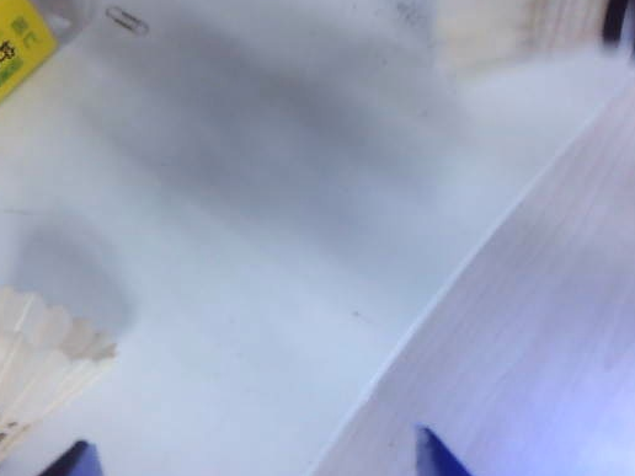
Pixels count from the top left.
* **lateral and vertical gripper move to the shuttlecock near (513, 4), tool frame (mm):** 89 right / 48 up
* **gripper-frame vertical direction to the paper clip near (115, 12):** up
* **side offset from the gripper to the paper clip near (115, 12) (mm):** 102 left
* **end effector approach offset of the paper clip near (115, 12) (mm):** 266
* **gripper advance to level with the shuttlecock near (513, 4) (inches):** 7
